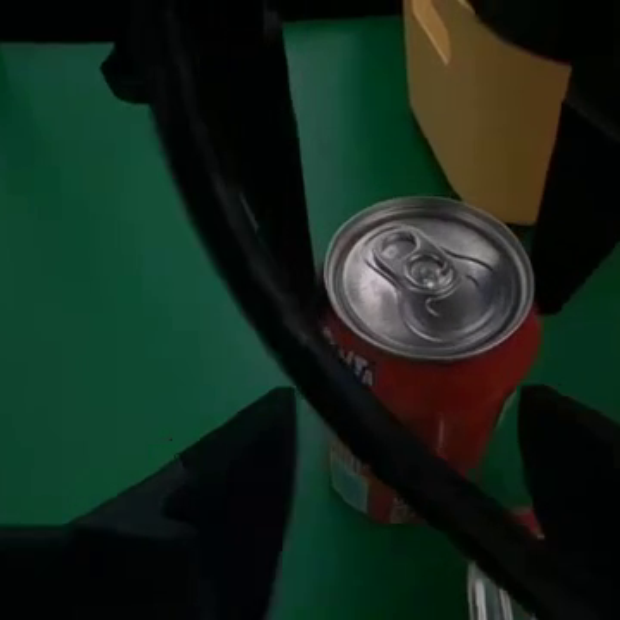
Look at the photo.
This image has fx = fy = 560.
Q1. The can near x=431, y=328 relative to the end effector axis, up/down, as seen from the wrist camera, in cm?
A1. 0.4 cm up

Q2. Compared with the jaws, is the can near x=431, y=328 on the left or the right?
A2. right

Q3. How far does the TCP still need to travel forward to reach the level of the can near x=431, y=328, in cm?
A3. 3.3 cm

